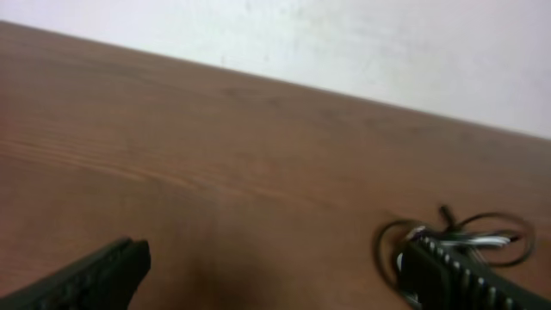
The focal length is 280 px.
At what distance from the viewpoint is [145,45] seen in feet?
1.856

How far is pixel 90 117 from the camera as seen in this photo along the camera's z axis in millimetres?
402

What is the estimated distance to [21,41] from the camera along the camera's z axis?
0.507m

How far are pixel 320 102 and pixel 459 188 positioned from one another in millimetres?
305

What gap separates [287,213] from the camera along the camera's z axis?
0.353 meters

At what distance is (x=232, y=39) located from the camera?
565 mm

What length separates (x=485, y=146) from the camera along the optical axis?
2.076 ft

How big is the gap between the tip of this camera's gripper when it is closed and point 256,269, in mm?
211

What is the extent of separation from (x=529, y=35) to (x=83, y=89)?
86.9 centimetres

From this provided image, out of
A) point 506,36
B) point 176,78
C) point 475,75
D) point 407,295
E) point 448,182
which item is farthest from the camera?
point 475,75

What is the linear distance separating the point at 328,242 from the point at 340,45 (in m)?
0.421

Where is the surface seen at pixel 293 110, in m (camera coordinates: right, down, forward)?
(0.031, -0.087, 0.549)

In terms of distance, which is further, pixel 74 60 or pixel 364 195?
pixel 74 60

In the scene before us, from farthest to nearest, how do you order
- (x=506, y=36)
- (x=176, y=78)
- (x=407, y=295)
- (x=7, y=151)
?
(x=506, y=36) > (x=176, y=78) > (x=7, y=151) > (x=407, y=295)

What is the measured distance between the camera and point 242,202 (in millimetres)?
349

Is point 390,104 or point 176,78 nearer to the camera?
point 176,78

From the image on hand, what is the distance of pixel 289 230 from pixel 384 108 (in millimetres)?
451

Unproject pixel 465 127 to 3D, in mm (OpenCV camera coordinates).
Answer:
(468, -70, 690)

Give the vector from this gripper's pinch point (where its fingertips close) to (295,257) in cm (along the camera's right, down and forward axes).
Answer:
(2.1, 7.9, 21.4)

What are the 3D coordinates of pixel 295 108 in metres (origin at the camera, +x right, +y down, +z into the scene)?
(0.036, -0.092, 0.558)

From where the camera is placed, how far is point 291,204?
0.365 metres

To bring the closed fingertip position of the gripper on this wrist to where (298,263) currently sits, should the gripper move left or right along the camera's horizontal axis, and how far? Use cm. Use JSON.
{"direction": "right", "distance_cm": 2.4}

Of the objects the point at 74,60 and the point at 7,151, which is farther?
the point at 74,60

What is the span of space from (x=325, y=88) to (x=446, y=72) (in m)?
0.276

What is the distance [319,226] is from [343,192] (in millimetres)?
78

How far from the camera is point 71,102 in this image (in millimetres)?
416

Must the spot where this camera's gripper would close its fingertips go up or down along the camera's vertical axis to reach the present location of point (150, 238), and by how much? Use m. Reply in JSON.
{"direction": "down", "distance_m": 0.052}
